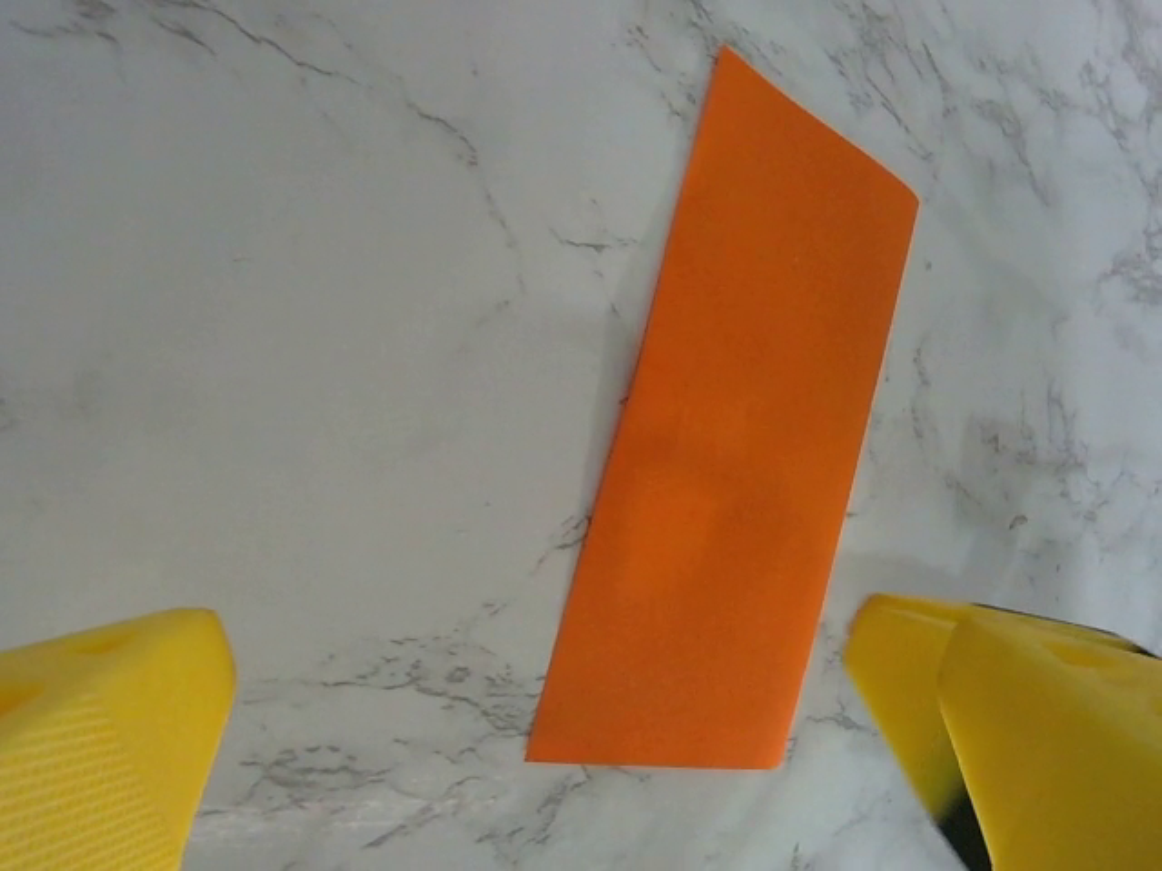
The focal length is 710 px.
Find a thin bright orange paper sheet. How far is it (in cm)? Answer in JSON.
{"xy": [703, 567], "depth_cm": 20.5}
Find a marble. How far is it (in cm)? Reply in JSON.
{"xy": [333, 249], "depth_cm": 14.2}
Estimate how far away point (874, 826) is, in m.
0.27
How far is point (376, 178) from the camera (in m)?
0.15
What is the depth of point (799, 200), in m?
0.21
